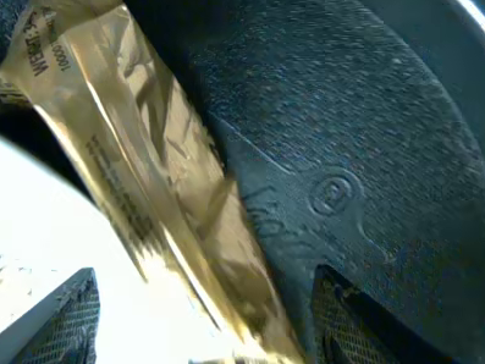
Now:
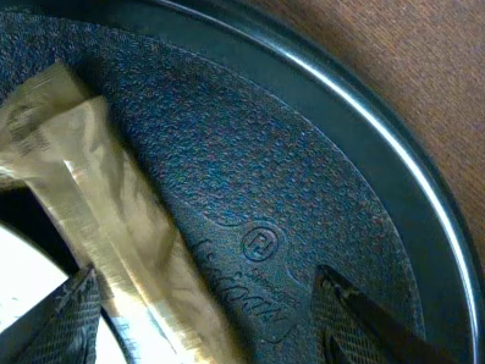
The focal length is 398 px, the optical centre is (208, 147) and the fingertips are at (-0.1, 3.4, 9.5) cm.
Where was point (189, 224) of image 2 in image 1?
[249, 168]
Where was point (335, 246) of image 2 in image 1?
[418, 201]
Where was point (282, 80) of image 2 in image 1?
out of view
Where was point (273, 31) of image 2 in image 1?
out of view
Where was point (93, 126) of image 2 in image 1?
[130, 40]
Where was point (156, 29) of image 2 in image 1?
out of view
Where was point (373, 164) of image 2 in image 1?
[479, 102]
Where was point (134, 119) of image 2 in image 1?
[193, 33]
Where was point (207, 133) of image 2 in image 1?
[280, 56]
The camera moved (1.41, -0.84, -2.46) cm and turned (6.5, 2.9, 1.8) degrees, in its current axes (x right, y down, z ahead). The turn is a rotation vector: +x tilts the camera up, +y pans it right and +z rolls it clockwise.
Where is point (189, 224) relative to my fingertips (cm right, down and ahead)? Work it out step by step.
Same point in image 1: (249, 168)
Lens distortion: small
Corrected for the turn = (249, 168) rotated by (-6.5, -2.9, -1.8) degrees = (230, 213)
Parallax in x = 230 - 189 = 41 px
Pixels from centre = 230 - 208 = 22 px
Depth = (focal length * move right - pixels from centre * move ahead) / parallax = (398 * 1.41 - 22 * (-2.46)) / 41 = (561.18 - (-54.12)) / 41 = 615.3 / 41 = 15.0 cm
Right of the camera = (x - centre x) * depth / focal length = (189 - 208) * 15.0 / 398 = -0.7 cm
Down from the camera = (y - centre y) * depth / focal length = (224 - 147) * 15.0 / 398 = 2.9 cm
From the fingertips = (right, down, depth) - fingertips = (-0.7, 2.9, 15.0) - (-0.1, 3.4, 9.5) = (-0.6, -0.5, 5.5) cm
Is that point where the fingertips would close? no
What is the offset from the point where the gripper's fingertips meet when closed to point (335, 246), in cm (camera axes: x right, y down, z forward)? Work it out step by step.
Same point in image 1: (418, 201)
Lens distortion: small
Corrected for the turn = (418, 201) rotated by (-6.5, -2.9, -1.8) degrees = (399, 240)
Parallax in x = 399 - 335 = 64 px
Pixels from centre = 399 - 208 = 191 px
Depth = (focal length * move right - pixels from centre * move ahead) / parallax = (398 * 1.41 - 191 * (-2.46)) / 64 = (561.18 - (-469.86)) / 64 = 1031.04 / 64 = 16.1 cm
Right of the camera = (x - centre x) * depth / focal length = (335 - 208) * 16.1 / 398 = 5.1 cm
Down from the camera = (y - centre y) * depth / focal length = (246 - 147) * 16.1 / 398 = 4.0 cm
From the fingertips = (right, down, depth) - fingertips = (5.1, 4.0, 16.1) - (-0.1, 3.4, 9.5) = (5.2, 0.6, 6.6) cm
Is that point where the fingertips would close? no
